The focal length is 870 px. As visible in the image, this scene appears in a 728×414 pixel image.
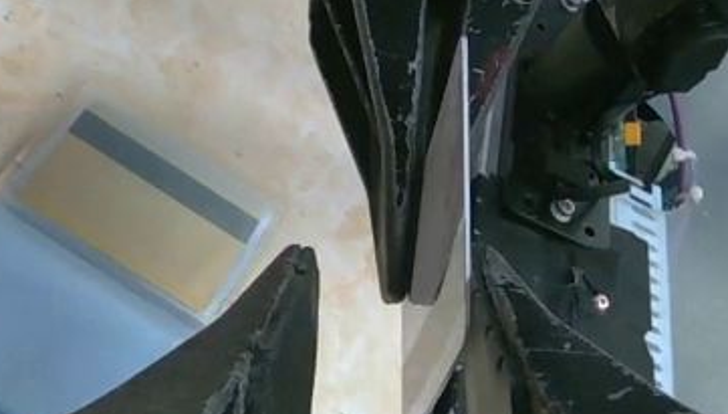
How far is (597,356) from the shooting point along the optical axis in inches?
3.87

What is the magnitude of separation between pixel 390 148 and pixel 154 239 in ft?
0.60

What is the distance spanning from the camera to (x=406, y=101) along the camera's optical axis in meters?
0.18

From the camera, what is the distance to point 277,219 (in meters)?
0.40

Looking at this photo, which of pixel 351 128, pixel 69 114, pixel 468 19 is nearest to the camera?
pixel 468 19

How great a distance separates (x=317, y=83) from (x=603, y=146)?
0.572ft

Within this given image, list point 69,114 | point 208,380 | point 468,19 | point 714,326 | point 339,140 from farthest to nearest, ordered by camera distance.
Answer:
point 714,326
point 339,140
point 69,114
point 468,19
point 208,380

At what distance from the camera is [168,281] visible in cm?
34.6

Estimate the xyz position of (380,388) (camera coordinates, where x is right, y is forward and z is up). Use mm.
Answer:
(7, 380, -77)

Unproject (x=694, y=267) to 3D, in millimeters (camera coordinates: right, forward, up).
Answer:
(196, 514, -36)

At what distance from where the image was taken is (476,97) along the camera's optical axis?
185mm

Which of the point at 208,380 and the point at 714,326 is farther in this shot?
the point at 714,326

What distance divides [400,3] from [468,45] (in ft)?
0.06

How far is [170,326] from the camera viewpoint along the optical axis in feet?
1.11

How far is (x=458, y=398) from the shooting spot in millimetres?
393

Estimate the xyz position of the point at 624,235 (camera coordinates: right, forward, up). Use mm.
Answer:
(148, 493, -16)

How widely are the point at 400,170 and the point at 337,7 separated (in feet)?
0.15

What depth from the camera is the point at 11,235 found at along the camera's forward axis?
32.4 cm

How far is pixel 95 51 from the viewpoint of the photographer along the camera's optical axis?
0.39 m

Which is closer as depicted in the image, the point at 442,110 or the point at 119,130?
the point at 442,110

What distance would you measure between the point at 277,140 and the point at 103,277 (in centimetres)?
11.6

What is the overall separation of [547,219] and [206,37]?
0.20 m

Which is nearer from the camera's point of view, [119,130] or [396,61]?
[396,61]
